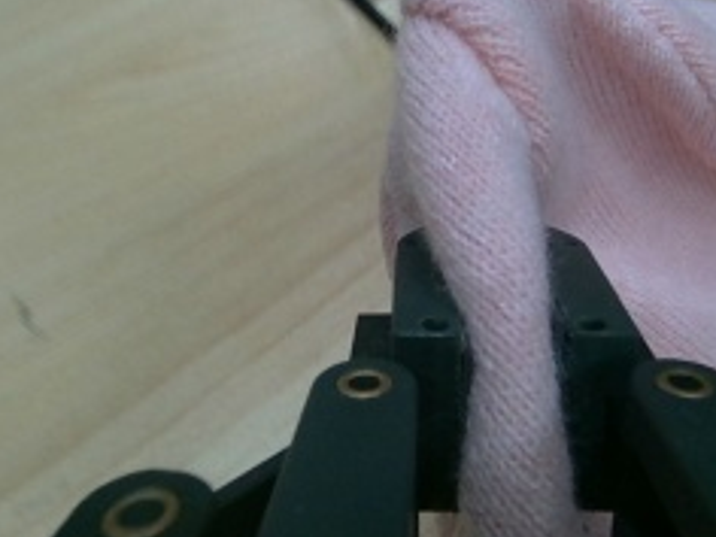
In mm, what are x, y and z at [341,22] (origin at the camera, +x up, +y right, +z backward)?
(89, -6, -238)

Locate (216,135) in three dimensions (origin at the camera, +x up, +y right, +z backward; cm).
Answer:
(4.3, -4.5, -21.7)

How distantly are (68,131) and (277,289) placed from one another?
0.305 feet

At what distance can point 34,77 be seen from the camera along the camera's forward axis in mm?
234

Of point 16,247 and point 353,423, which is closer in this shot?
point 353,423

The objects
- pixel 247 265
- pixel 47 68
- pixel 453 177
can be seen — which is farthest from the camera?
pixel 47 68

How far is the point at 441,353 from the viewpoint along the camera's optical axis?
8.0 centimetres

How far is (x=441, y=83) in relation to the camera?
9.4 cm

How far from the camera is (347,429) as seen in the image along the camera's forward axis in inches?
2.60

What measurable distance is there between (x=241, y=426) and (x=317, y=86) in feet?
0.378

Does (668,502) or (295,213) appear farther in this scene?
(295,213)

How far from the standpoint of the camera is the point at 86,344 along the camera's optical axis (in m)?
0.186

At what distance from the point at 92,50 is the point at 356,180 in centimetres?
11.1

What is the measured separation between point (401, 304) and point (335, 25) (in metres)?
0.179

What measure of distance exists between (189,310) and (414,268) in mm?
109

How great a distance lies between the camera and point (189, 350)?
18.3 centimetres

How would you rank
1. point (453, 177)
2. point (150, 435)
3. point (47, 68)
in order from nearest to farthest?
point (453, 177) < point (150, 435) < point (47, 68)

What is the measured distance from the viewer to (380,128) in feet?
0.700

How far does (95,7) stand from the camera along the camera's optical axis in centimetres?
24.8

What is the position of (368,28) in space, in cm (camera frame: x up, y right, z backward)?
(8.7, 0.4, -23.5)

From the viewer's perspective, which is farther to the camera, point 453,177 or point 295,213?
point 295,213

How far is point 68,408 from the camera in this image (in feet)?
0.584

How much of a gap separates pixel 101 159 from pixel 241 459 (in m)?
0.108
